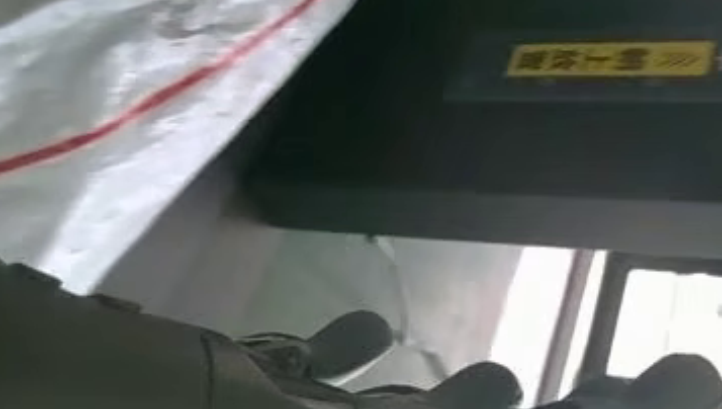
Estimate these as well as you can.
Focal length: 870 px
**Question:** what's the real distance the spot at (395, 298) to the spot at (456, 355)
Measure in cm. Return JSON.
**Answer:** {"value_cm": 13.6}

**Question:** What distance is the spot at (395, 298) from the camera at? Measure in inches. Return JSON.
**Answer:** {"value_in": 23.7}

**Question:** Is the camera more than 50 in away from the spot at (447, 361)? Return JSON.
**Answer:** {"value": false}

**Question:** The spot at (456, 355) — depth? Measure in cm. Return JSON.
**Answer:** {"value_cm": 71.1}

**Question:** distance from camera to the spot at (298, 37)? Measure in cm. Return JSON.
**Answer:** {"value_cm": 29.7}

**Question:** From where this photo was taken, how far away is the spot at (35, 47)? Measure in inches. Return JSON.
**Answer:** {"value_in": 9.5}

